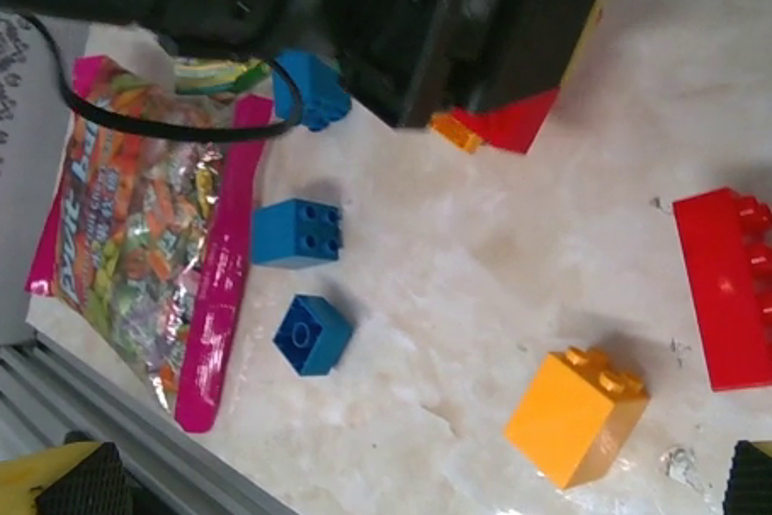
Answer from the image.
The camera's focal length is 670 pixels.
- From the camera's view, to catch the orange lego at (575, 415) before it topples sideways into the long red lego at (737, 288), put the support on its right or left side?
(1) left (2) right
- (2)
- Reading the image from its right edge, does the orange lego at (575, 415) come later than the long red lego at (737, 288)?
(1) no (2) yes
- (2)
